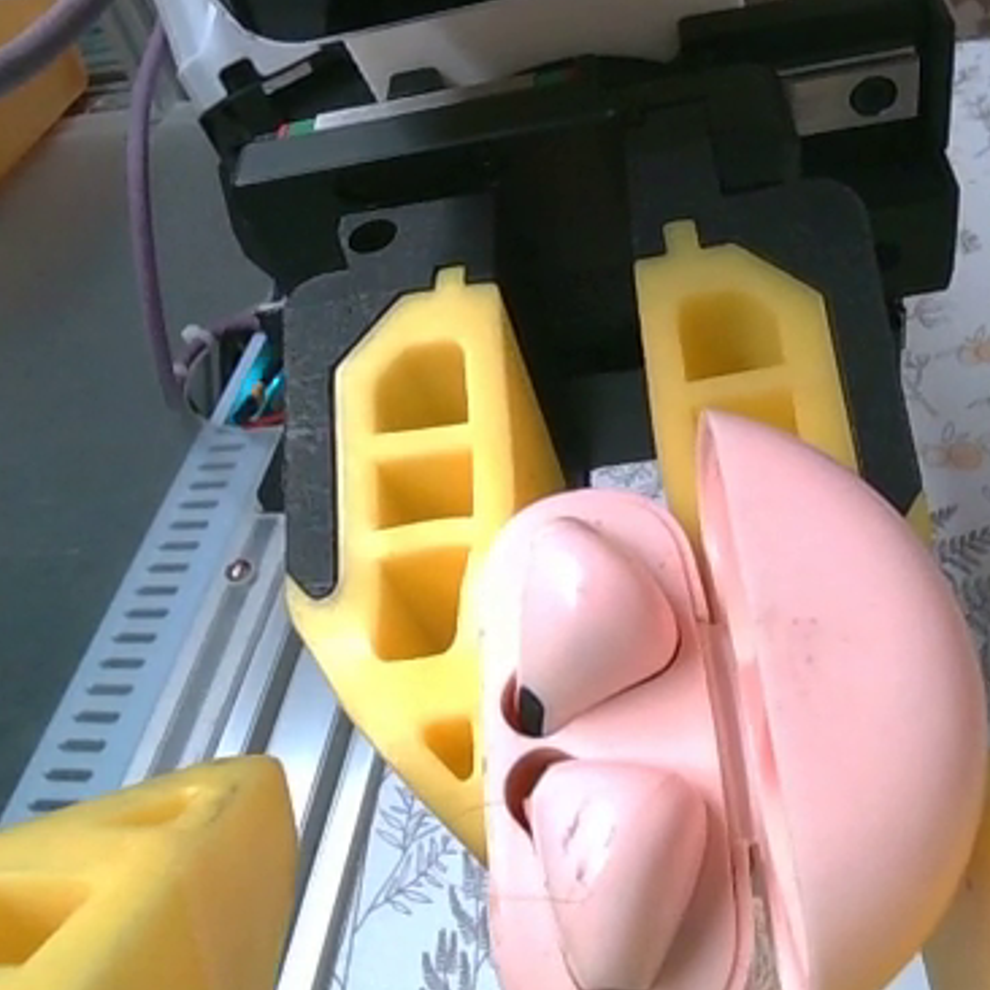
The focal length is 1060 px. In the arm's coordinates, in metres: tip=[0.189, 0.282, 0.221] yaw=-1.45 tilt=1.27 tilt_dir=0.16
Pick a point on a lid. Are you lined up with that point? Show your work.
Lid: at (858, 723)
Going straight down, the gripper lands at: (597, 802)
Gap right in the image ≈ 0.021 m
Gap up in the image ≈ -0.008 m (measured parallel to the ground, though from here the point appears above the landing spot)
Image right, in the arm's axes = (cos(yaw), sin(yaw)) = (cos(-1.45), sin(-1.45)) = (0.121, -0.993)
Image up, in the arm's axes = (-sin(yaw), cos(yaw)) = (0.993, 0.121)
Move = gap right * image right + gap up * image up = 0.021 * (0.121, -0.993) + (-0.008) * (0.993, 0.121) = (-0.005, -0.022) m
New position = tip + move = (0.189, 0.282) + (-0.005, -0.022) = (0.184, 0.260) m
Distance to move = sqrt((-0.005)^2 + (-0.022)^2) = 0.023 m
Lined up (within 0.02 m)? 0.023 >= 0.02, so no
